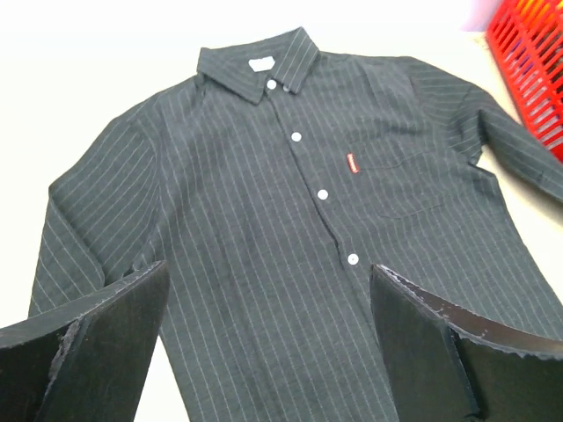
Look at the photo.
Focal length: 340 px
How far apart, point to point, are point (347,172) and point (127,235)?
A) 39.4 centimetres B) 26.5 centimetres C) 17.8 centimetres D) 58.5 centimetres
B
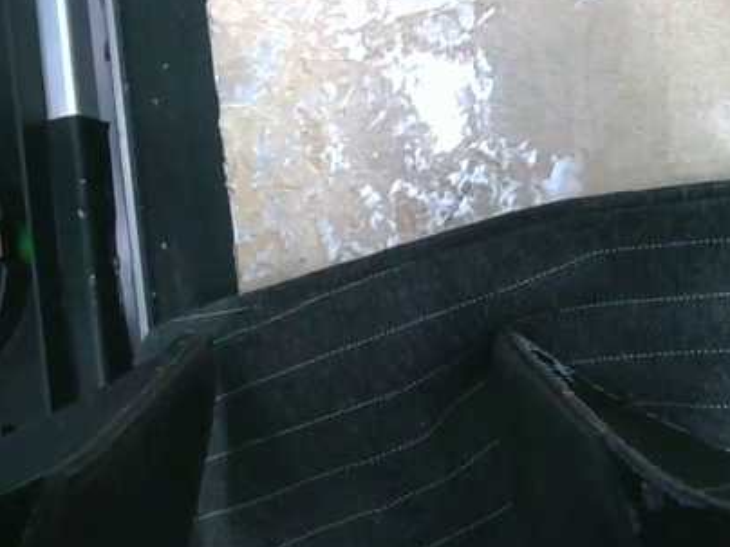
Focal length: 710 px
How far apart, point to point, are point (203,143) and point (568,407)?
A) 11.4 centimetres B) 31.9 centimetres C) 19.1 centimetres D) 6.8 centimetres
A
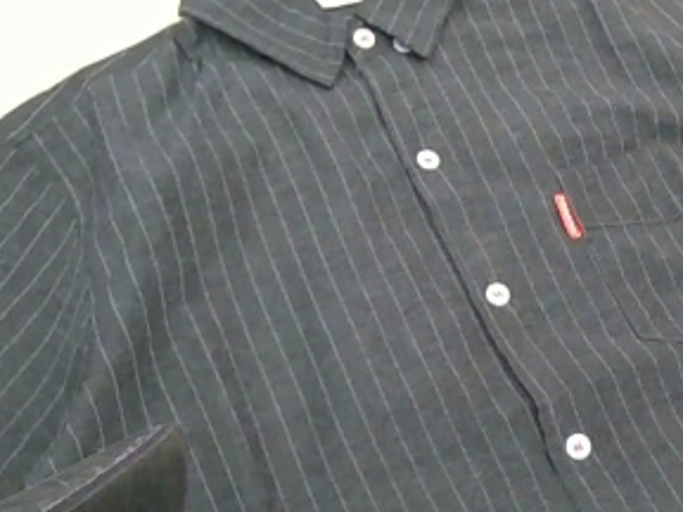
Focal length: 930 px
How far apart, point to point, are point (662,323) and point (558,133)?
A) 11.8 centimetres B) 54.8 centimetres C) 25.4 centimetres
A
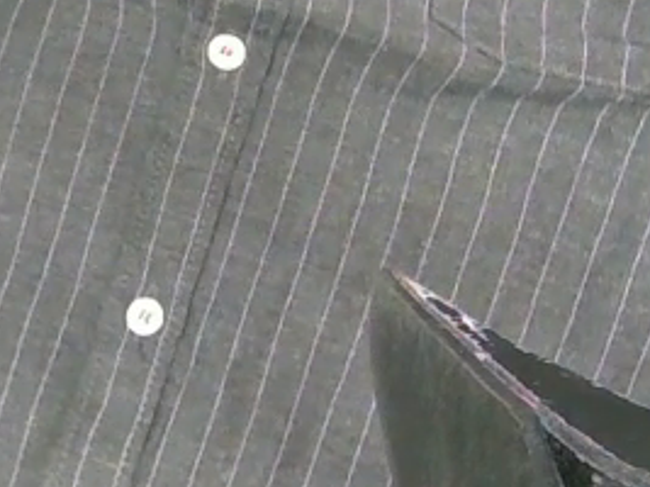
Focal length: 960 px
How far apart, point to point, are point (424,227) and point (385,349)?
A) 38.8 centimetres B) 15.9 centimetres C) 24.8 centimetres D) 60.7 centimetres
B
